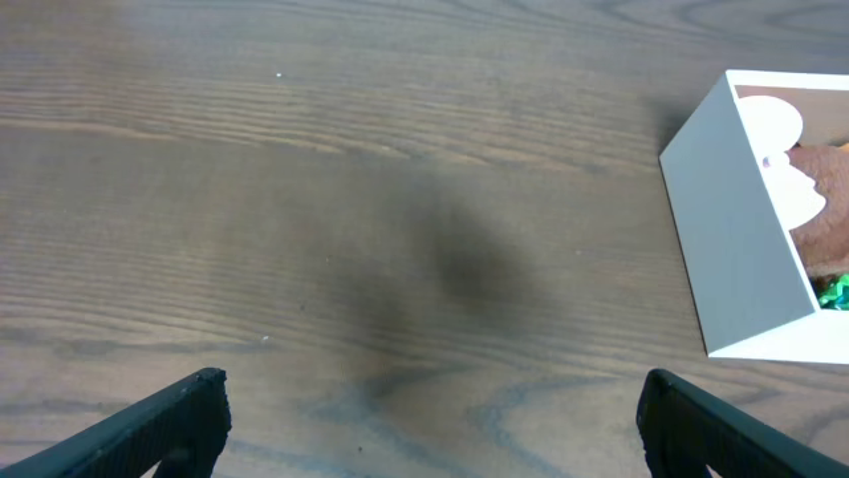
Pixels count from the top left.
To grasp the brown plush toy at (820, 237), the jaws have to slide right.
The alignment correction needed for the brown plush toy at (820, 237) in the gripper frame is 26.5cm to the right and 5.2cm down.
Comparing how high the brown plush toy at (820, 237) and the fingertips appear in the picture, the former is higher.
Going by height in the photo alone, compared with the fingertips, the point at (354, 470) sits lower.
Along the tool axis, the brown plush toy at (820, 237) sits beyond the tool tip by 18.9cm.
